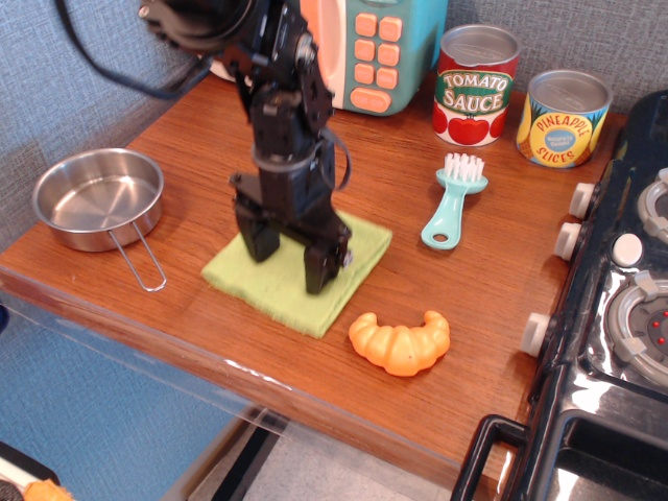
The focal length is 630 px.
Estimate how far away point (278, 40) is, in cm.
30.3
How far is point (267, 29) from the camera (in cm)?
30.1
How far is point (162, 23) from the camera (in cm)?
28.4
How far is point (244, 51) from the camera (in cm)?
29.0
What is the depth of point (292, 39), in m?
0.31
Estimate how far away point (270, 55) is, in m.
0.30
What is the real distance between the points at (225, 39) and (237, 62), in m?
0.05
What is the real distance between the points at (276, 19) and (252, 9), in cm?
4.7
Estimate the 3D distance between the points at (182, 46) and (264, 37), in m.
0.04
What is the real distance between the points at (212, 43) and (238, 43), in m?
0.02
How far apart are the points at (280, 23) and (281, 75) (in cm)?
2.5
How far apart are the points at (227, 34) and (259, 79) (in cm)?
7.3
